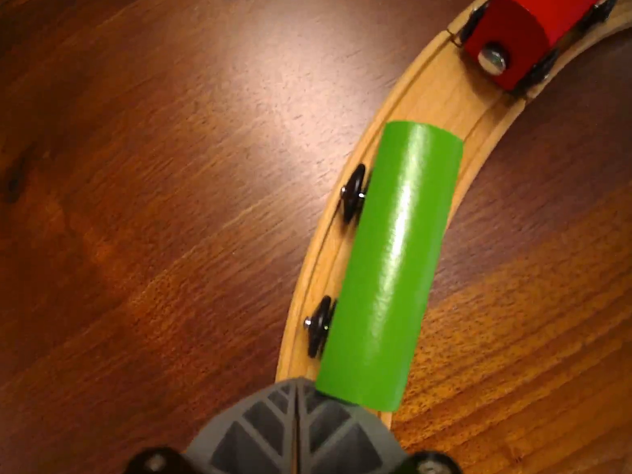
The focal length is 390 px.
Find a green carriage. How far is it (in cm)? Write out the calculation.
Pixel: (390, 262)
Endpoints: (343, 399), (416, 123)
Size in pixels = sqrt((416 - 343)^2 + (399 - 123)^2) = 285 px
Physical size: about 7.6 cm
Distance from the camera = focal length * physical size / size in pixels = 390 * 7.6 / 285 = 10.4 cm
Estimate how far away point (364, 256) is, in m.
0.105
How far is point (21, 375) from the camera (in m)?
0.147
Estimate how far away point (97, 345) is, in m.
0.145
